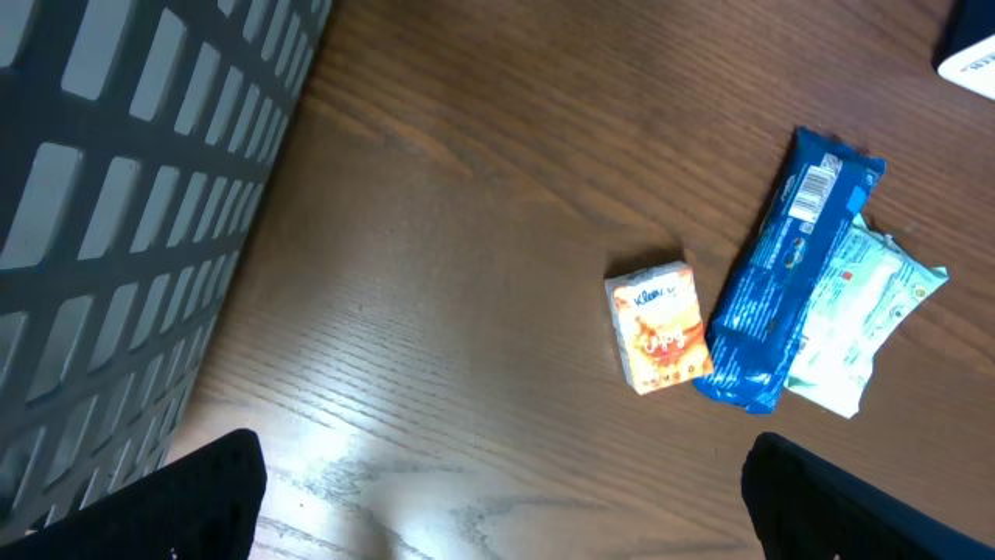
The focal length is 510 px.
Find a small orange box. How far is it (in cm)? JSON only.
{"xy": [650, 294], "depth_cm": 31.1}
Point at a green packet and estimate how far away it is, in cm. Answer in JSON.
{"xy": [872, 287], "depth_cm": 32.5}
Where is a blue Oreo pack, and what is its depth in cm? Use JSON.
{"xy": [757, 319], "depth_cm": 32.9}
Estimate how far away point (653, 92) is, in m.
0.328
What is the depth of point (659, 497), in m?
0.360
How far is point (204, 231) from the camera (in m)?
0.220
